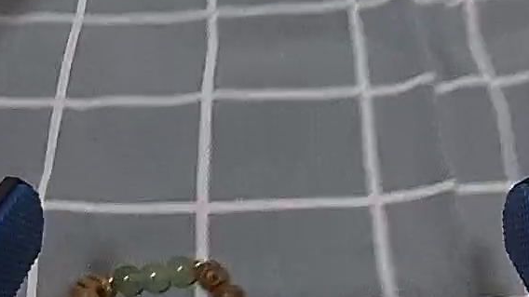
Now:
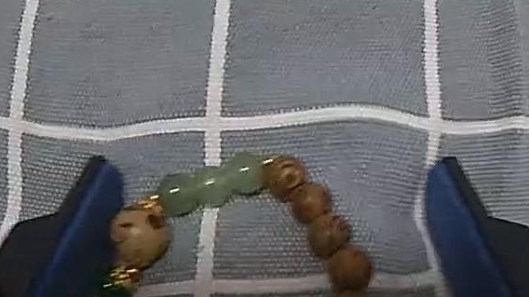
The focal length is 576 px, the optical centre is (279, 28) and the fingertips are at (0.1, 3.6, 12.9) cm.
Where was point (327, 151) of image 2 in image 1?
[286, 232]
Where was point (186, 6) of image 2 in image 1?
[177, 119]
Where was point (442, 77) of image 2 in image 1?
[378, 163]
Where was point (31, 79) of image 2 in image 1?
[53, 177]
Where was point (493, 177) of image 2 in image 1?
[417, 243]
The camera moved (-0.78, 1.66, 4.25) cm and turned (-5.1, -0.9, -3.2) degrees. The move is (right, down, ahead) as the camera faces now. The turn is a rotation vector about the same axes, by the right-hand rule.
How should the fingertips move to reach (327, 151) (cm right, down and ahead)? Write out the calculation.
Match in image 1: (286, 232)
Lens distortion: small
Without the rotation = (286, 232) rotated by (5.1, 0.9, 3.2) degrees = (285, 176)
Disparity in x = 285 − 327 = -42 px
Pixels from centre = 285 − 279 = 6 px
Depth = (focal length × move right − pixels from centre × move ahead) ÷ disparity = (576 × (-0.78) − 6 × 4.25) ÷ (-42) = (-449.28 − 25.5) ÷ (-42) = -474.78 ÷ (-42) = 11.3 cm
Right of the camera = (x − centre x) × depth ÷ focal length = (327 − 279) × 11.3 ÷ 576 = 0.9 cm
Down from the camera = (y − centre y) × depth ÷ focal length = (151 − 28) × 11.3 ÷ 576 = 2.4 cm
From the fingertips = (right, down, depth) − fingertips = (0.9, 2.4, 11.3) − (0.1, 3.6, 12.9) = (0.8, -1.2, -1.6) cm
Between the fingers? maybe
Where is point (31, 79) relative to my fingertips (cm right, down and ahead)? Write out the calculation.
Match in image 1: (53, 177)
Lens distortion: too large to triangulate
Depth by eye ≈ 12.2 cm
Right of the camera ≈ -5.7 cm
Down from the camera ≈ 1.2 cm
From the fingertips = (right, down, depth) − fingertips = (-5.7, 1.2, 12.2) − (0.1, 3.6, 12.9) = (-5.8, -2.4, -0.7) cm
Between the fingers? no
